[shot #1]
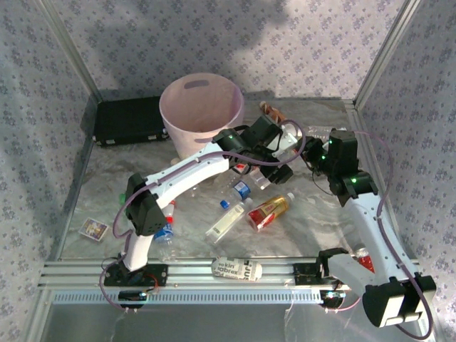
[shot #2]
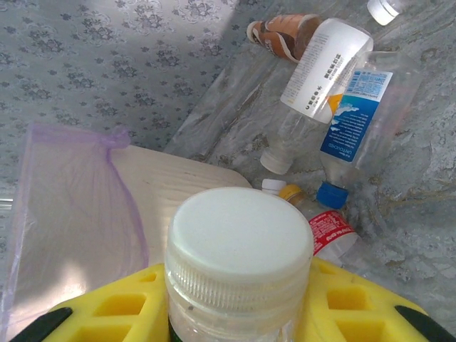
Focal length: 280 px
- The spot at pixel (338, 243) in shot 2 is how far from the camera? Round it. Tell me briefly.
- Approximately 0.28 m.
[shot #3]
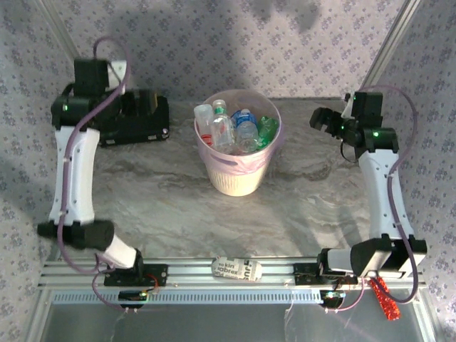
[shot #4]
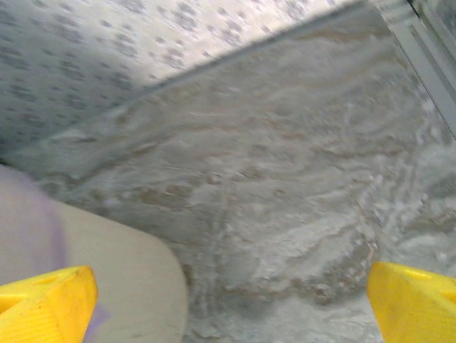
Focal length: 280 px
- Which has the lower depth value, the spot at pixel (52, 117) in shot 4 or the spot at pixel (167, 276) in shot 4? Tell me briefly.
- The spot at pixel (167, 276) in shot 4, it seems.
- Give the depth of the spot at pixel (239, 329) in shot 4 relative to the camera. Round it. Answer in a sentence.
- I'd say 0.36 m.
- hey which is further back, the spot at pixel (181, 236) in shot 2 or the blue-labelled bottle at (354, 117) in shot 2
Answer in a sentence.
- The blue-labelled bottle at (354, 117) in shot 2 is more distant.
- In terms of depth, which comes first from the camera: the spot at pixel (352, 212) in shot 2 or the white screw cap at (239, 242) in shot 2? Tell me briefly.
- The white screw cap at (239, 242) in shot 2, I think.
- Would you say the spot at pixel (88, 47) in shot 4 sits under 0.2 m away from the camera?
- Nope.
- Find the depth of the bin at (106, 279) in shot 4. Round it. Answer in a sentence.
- The bin at (106, 279) in shot 4 sits about 0.25 m away.
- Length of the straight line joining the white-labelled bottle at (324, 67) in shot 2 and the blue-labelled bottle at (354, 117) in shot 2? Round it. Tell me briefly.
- Roughly 0.07 m in a straight line.
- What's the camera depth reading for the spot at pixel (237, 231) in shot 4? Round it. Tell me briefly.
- Maybe 0.40 m.
